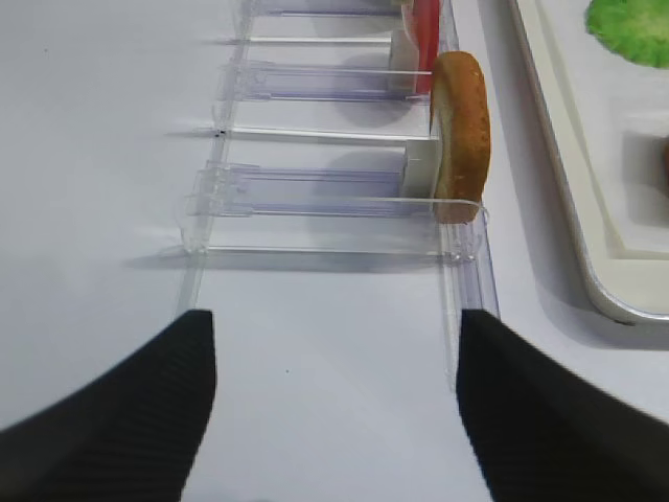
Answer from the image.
[request] Is the tool tip left of the tray at <625, 272>?
[a] No
[b] Yes
[reply] [b] Yes
[request] Estimate the camera's range to the tray at <625, 272>.
[a] 0.302 m
[b] 0.583 m
[reply] [a] 0.302 m
